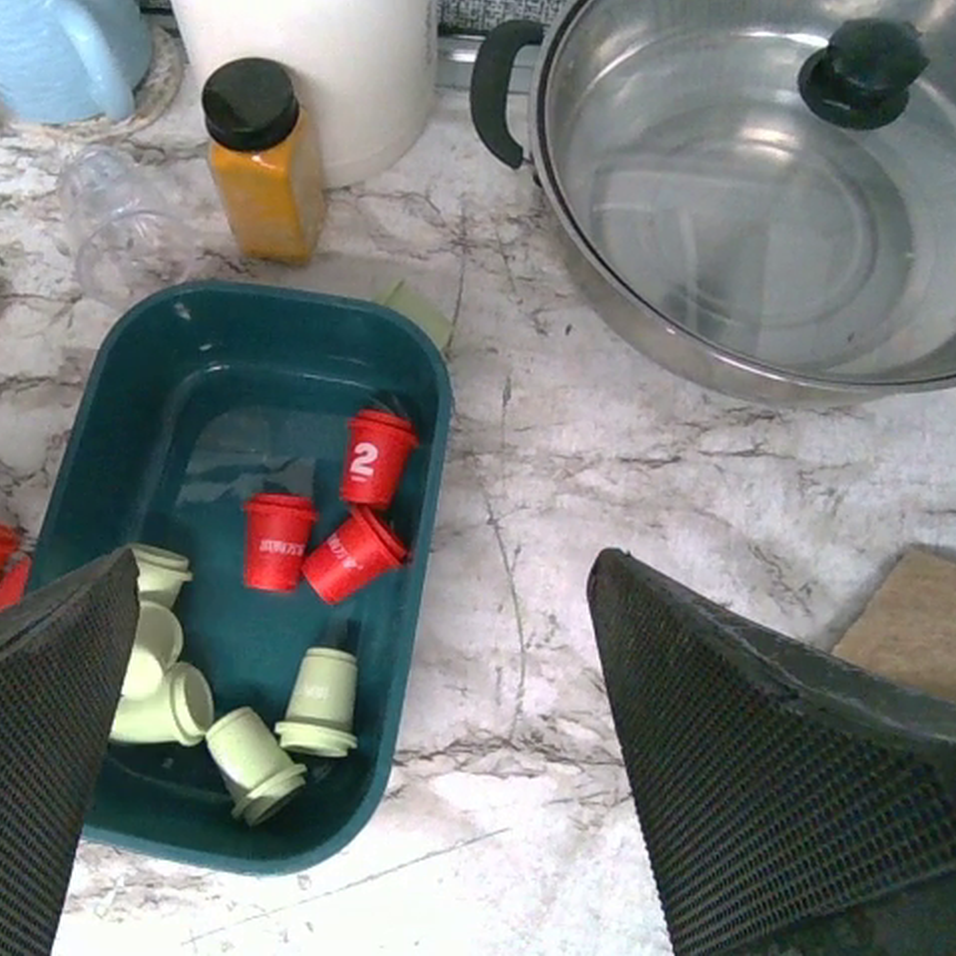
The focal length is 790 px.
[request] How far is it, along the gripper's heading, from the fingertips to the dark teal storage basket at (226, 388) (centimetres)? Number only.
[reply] 22.4
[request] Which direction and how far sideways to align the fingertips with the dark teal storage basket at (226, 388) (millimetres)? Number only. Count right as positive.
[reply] -74
